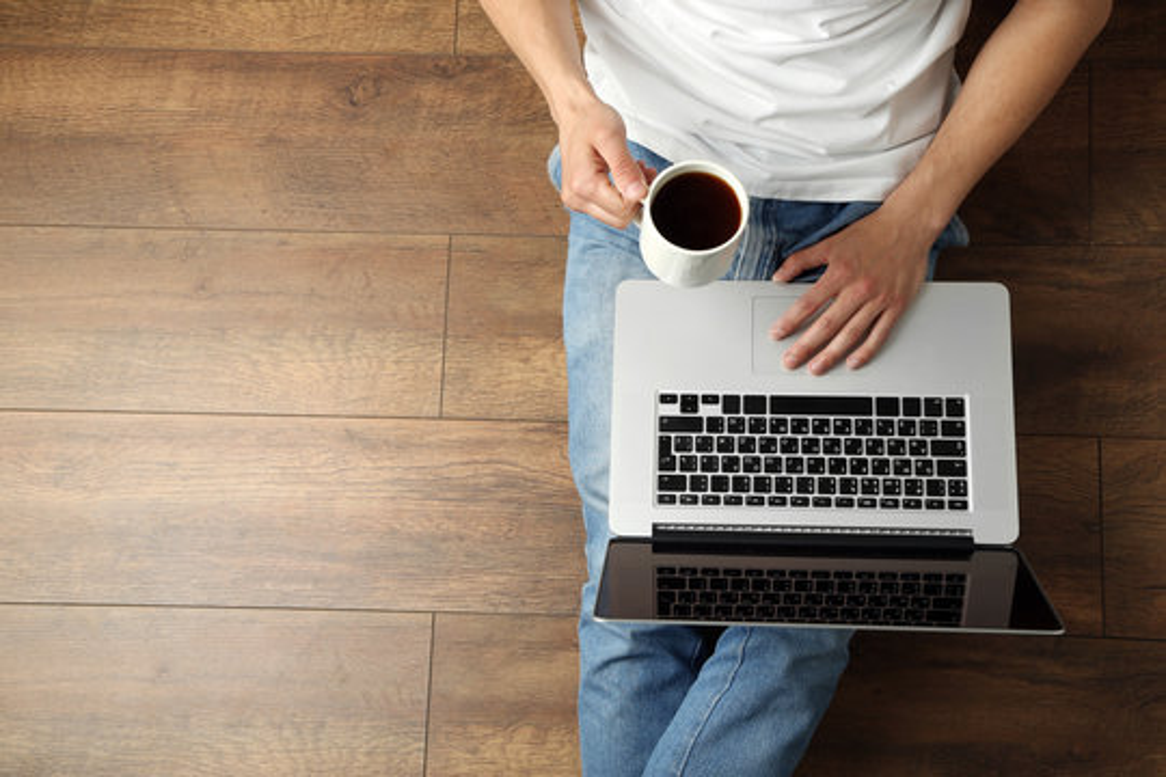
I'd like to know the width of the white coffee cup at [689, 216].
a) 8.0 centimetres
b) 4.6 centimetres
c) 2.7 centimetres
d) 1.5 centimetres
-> a
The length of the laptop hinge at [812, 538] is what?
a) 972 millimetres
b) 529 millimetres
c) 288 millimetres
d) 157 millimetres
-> c
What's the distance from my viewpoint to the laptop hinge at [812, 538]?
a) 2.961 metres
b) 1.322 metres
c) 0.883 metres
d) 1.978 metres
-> b
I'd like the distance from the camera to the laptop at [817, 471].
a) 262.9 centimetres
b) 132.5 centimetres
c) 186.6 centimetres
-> b
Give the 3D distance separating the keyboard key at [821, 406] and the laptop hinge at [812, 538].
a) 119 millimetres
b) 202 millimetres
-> a
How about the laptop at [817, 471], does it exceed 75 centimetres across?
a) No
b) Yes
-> a
